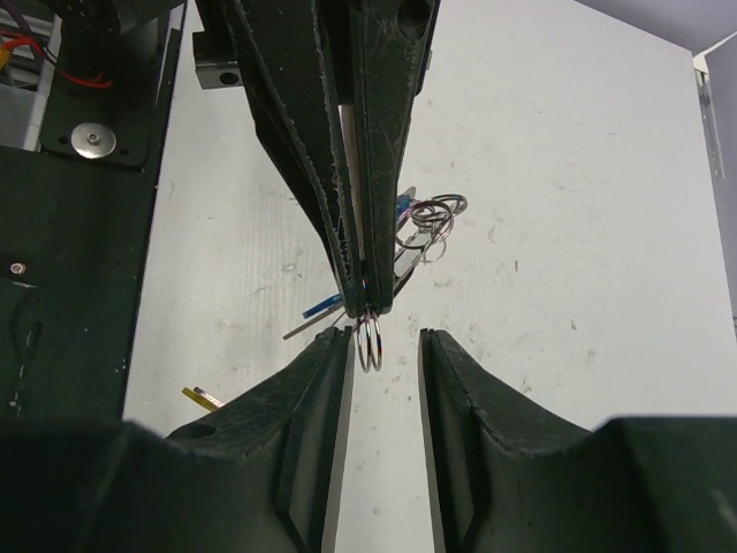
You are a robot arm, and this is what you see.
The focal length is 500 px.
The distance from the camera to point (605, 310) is 549 millimeters.
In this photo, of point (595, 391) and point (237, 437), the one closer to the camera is point (237, 437).
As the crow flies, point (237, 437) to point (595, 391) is 528 millimeters.
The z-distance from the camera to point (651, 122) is 662 millimeters.
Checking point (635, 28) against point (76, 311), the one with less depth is point (76, 311).
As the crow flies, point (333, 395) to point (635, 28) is 808 millimeters.
